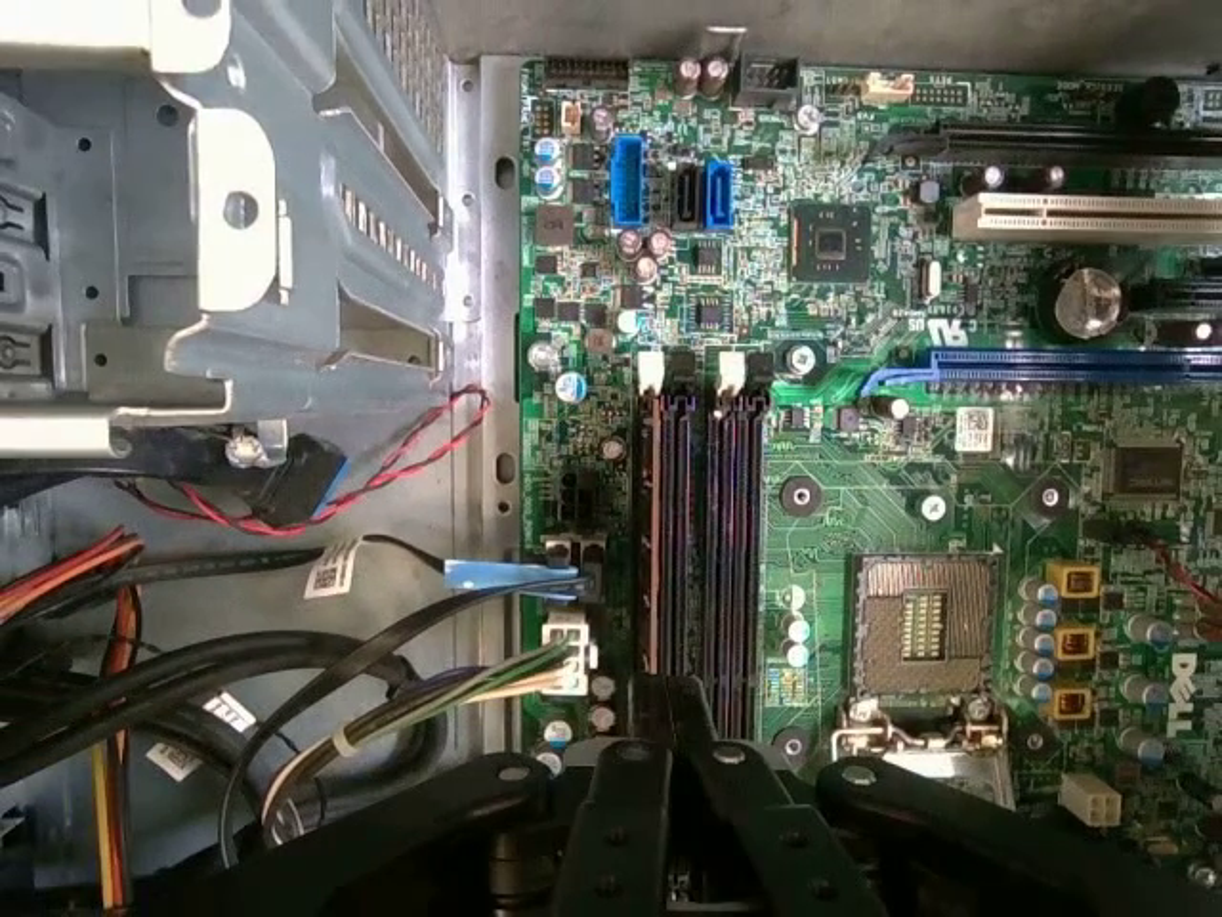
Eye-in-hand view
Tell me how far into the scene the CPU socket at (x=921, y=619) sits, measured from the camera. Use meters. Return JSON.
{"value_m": 0.221}
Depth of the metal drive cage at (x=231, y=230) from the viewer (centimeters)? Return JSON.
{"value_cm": 6.5}
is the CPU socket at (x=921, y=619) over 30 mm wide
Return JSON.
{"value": true}
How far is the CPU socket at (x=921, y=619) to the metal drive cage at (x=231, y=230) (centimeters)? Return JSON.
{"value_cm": 21.0}
